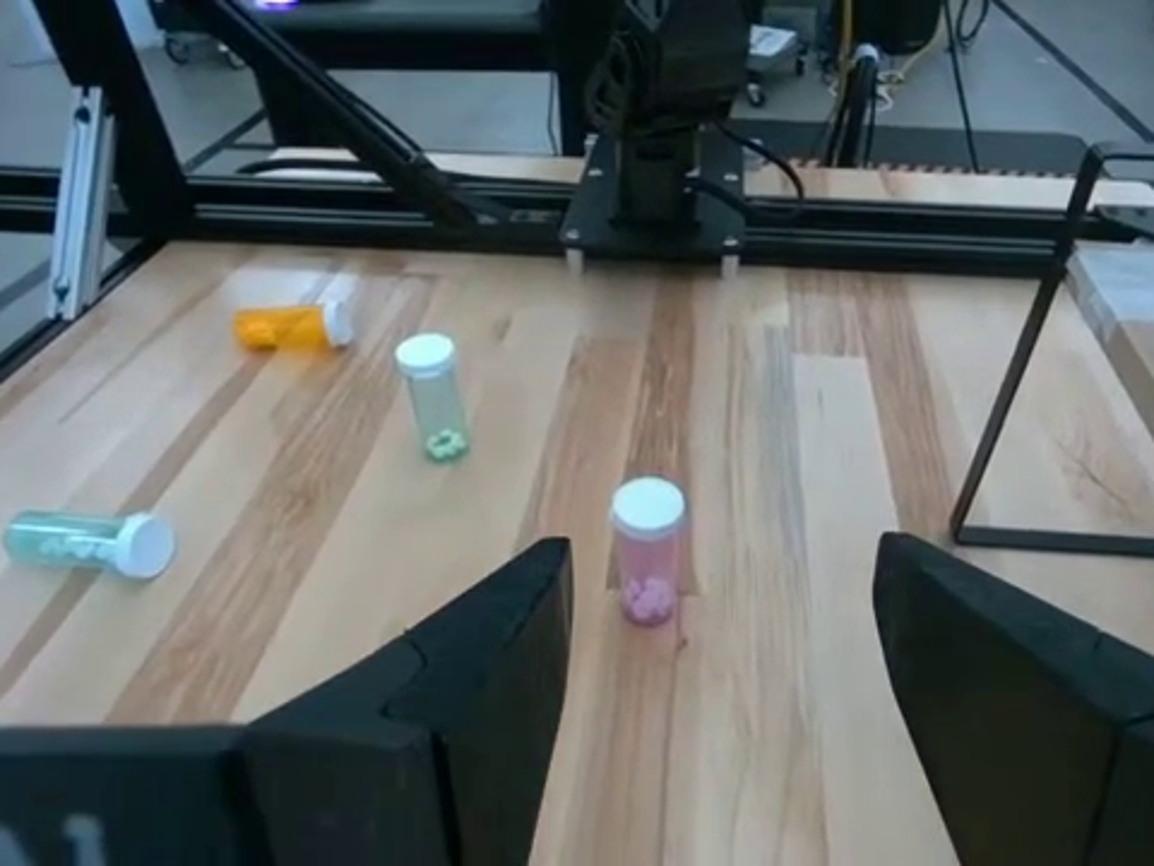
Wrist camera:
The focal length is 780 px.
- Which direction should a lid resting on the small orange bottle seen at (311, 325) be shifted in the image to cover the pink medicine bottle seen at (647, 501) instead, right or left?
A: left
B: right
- B
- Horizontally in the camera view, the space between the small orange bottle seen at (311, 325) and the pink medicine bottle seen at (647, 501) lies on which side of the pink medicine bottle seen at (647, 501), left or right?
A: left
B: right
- A
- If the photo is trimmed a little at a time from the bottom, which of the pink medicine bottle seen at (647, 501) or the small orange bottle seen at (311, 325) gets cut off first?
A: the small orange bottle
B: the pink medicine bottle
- B
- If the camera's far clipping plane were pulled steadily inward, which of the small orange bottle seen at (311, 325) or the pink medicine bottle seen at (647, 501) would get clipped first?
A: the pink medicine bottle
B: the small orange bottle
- B
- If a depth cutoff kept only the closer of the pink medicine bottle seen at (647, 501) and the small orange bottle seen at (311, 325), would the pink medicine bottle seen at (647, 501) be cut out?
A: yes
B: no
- B
